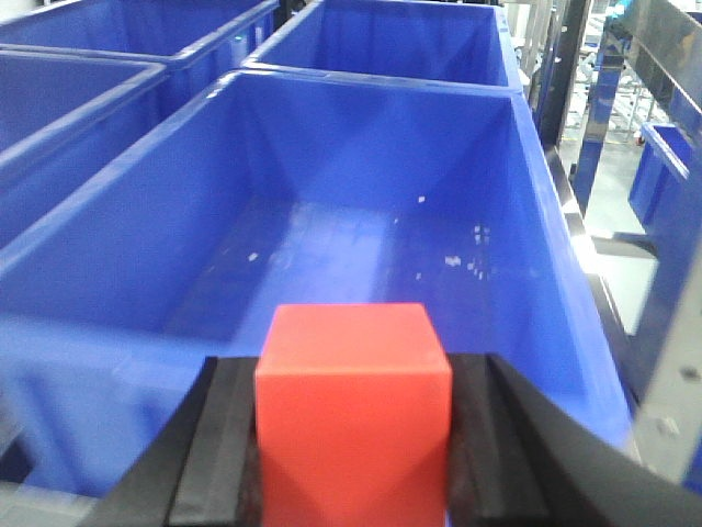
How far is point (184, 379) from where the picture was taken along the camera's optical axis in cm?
25.8

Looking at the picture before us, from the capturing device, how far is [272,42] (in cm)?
74.0

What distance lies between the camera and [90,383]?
272 millimetres

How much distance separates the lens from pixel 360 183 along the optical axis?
2.264 feet

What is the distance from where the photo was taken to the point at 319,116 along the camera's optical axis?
65.3 centimetres

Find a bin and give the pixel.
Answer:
(133, 317)

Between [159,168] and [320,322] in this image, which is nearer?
[320,322]

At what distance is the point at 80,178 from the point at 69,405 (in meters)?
0.29

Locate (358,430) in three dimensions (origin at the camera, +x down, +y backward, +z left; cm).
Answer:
(3.2, -9.4, -0.1)

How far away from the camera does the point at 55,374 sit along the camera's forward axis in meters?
0.26

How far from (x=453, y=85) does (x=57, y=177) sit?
42.6 centimetres

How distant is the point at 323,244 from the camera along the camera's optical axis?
64.4cm

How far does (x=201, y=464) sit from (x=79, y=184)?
50.2 centimetres

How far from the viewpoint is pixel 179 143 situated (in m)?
0.51

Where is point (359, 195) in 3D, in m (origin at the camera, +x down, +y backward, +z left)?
(-0.064, -0.698, -0.011)

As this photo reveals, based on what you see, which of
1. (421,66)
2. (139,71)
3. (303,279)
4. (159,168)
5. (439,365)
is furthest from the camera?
(421,66)

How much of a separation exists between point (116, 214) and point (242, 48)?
1.810ft

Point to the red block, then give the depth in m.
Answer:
(354, 405), 0.092 m

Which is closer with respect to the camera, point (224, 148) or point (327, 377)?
point (327, 377)
